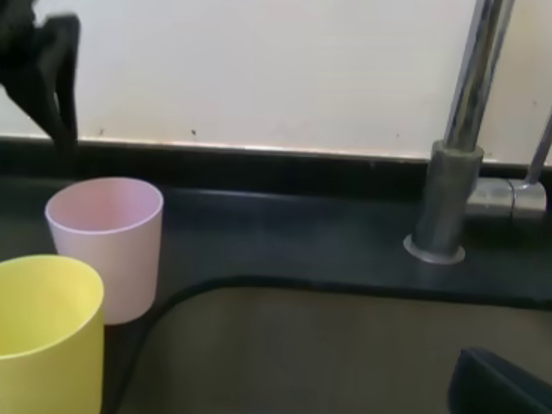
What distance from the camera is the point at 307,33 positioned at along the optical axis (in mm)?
437

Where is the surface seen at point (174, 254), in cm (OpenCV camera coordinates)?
(-8.5, 4.0, 40.2)

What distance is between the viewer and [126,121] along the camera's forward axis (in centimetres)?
48.2

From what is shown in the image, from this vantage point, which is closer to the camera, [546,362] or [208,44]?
[546,362]

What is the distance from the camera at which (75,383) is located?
21.8 cm

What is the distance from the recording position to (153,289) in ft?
1.118

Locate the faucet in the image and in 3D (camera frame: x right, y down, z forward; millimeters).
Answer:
[474,90], at (137, -81, 356)

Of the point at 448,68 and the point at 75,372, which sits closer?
the point at 75,372

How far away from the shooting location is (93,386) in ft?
0.770

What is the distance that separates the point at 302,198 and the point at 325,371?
0.677 ft

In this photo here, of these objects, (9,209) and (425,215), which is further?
(9,209)

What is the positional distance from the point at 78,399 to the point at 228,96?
31.6 cm

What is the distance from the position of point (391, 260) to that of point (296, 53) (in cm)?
20.0

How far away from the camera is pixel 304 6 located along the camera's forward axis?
42.7cm

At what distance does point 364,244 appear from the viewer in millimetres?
431

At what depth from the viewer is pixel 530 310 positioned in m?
0.384

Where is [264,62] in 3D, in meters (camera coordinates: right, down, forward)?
(-0.012, -0.134, 0.450)

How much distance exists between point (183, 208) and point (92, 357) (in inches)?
9.98
